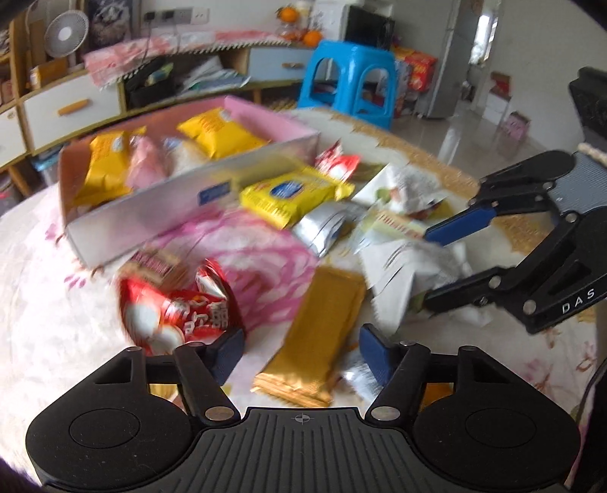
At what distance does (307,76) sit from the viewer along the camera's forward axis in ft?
3.624

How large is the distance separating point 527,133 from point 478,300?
3.655 meters

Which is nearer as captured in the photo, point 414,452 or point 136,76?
point 414,452

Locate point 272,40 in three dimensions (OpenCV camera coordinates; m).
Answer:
(-0.138, -0.985, 0.964)

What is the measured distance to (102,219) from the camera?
163mm

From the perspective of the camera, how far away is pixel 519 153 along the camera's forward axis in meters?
1.954

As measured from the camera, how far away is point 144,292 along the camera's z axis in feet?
0.459

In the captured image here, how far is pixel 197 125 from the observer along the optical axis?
0.285 m

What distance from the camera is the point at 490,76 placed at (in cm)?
235.4

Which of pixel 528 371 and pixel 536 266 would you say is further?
pixel 528 371

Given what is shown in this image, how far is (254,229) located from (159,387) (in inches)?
5.53

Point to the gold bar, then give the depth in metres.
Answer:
(315,334), 0.151 metres

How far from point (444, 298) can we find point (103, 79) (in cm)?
111.2

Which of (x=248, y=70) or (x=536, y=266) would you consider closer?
(x=536, y=266)

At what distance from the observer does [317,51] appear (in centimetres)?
99.6

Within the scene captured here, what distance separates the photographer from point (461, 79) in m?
1.731

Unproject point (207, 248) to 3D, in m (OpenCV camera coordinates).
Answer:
(-0.074, -0.010, 0.208)

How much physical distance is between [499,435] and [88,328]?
0.220 metres
